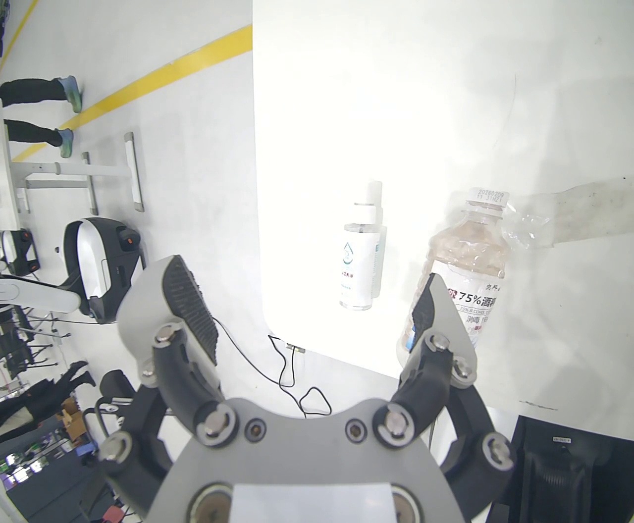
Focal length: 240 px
How much further away from here is the point at [521, 492] than the point at [276, 188]? Roughly is fine.
21 cm
How much further away from here is the point at [197, 153] than the small spray bottle at [359, 263]? Roughly is fine.
95 cm
How much further away from here is the point at [66, 443] than the point at [244, 388]? Roughly is fine.
245 cm
Tell me whether the point at [167, 107] is closer to the camera than the point at [77, 290]. (Y/N)
Y
Tell me how far it is between the small spray bottle at [359, 263] and the point at [167, 107]. Roughly is fine.
154 cm
Find the distance between the point at [276, 188] and the point at [197, 153]. Roughly is fine.
114 cm
